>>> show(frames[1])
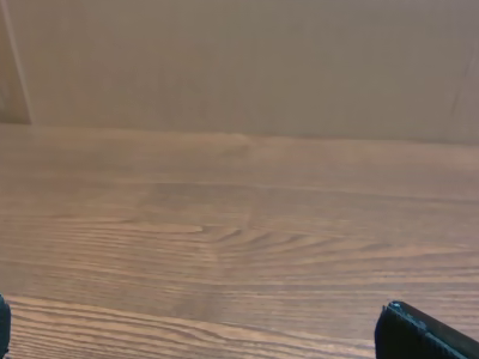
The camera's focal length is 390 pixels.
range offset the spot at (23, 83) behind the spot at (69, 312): 31 centimetres
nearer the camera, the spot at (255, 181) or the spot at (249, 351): the spot at (249, 351)
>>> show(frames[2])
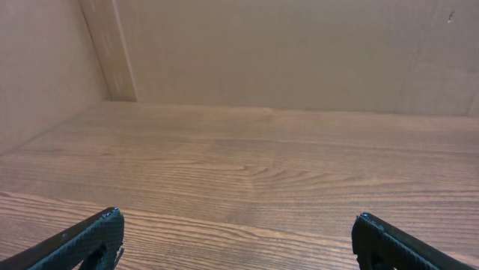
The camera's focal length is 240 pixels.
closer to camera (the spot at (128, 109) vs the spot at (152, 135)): the spot at (152, 135)
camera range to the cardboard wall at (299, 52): 55 centimetres
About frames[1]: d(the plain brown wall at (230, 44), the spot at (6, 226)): 38 centimetres
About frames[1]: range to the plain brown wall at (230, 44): 56 centimetres
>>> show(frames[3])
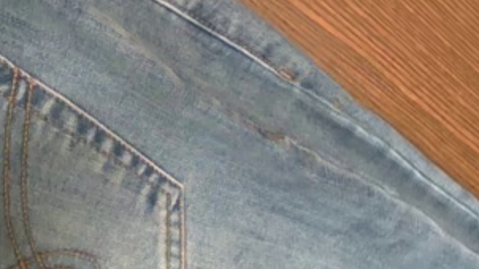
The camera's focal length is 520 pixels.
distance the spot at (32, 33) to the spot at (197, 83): 8 centimetres
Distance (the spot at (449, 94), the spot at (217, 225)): 17 centimetres
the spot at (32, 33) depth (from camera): 21 centimetres
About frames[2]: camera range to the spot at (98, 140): 51 centimetres
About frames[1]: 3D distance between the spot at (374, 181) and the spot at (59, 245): 38 centimetres
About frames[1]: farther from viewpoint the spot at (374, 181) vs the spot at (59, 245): the spot at (374, 181)
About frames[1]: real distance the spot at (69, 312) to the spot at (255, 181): 27 centimetres
